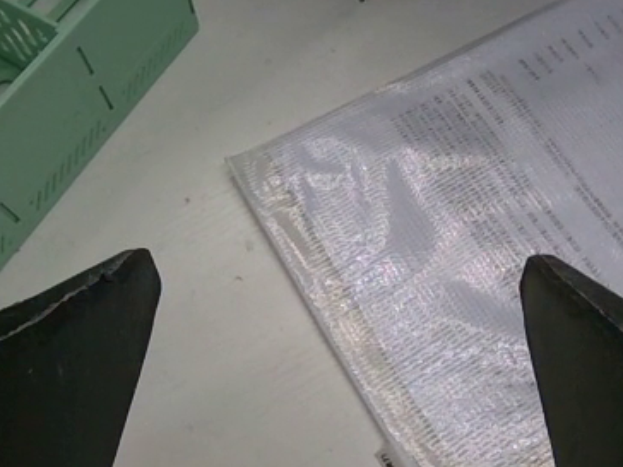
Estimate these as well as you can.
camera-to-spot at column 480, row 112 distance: 40.0 centimeters
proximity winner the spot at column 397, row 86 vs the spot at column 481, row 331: the spot at column 481, row 331
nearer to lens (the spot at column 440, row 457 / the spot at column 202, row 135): the spot at column 440, row 457
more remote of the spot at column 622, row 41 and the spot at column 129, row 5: the spot at column 622, row 41
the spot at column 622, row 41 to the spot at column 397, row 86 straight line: 15.3 centimeters
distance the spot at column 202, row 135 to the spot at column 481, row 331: 19.4 centimeters
